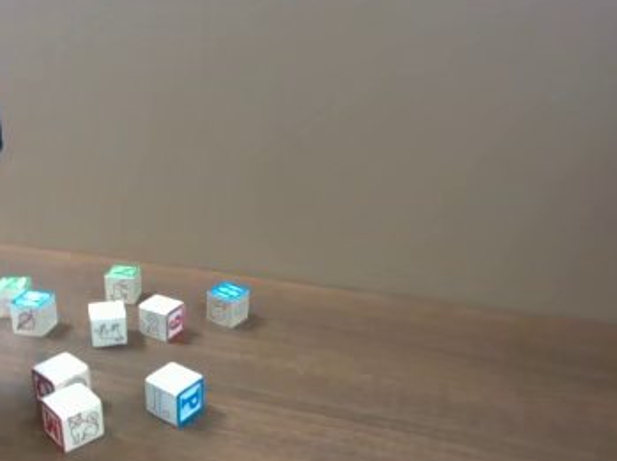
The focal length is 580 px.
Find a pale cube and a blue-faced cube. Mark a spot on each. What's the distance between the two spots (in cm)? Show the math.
Pale cube: at (69, 405), depth ≈ 37.2 cm
Blue-faced cube: at (175, 384), depth ≈ 39.9 cm
Difference in the image plane ≈ 6.7 cm
Depth difference = 39.9 − 37.2 = 2.7 cm
Straight-line distance = √(difference in the image plane² + depth difference²) = √(6.7² + 2.7²) = 7.2 cm
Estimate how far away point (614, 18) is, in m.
0.47
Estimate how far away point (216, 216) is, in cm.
63.8
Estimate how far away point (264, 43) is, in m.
0.55
